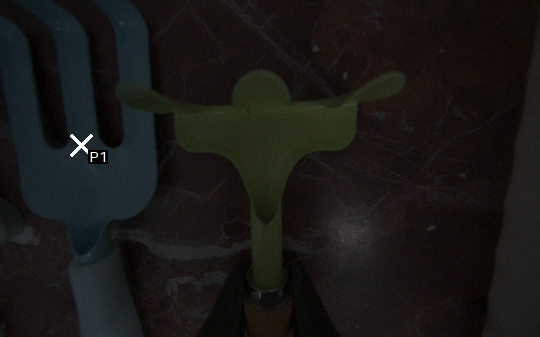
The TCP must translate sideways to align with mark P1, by 8.1 centimeters left.
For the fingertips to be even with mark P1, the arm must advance 1.5 centimeters.
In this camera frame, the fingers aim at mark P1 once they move up.
